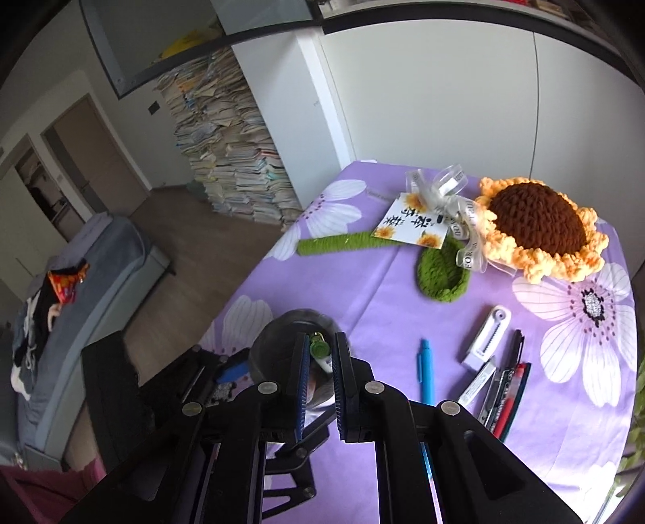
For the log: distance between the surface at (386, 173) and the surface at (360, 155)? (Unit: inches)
About 12.0 inches.
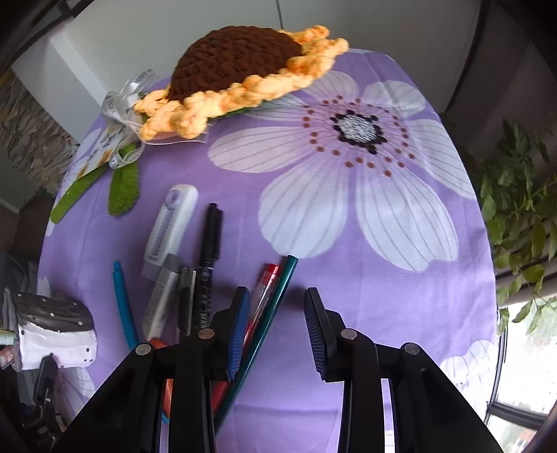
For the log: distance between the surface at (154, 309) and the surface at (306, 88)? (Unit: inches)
About 9.7 inches.
